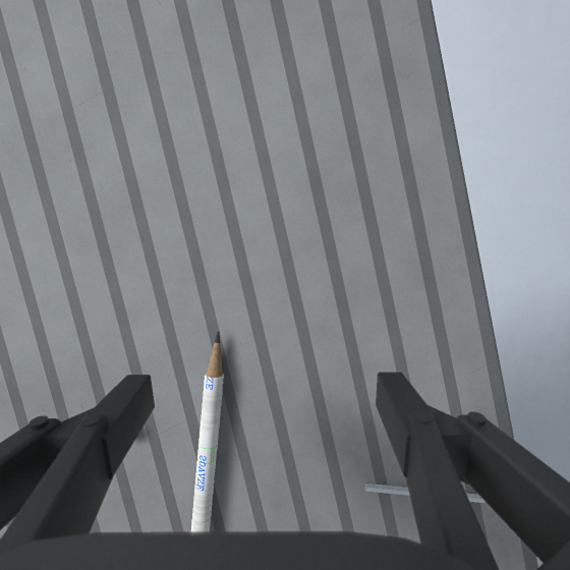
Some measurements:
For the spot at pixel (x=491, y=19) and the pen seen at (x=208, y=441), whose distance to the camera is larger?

spot at pixel (x=491, y=19)

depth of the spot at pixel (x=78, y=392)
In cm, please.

20.6

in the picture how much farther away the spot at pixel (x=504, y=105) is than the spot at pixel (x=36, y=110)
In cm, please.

82.8

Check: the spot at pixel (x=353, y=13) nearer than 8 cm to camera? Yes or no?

No

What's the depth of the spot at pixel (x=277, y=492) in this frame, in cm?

20.7

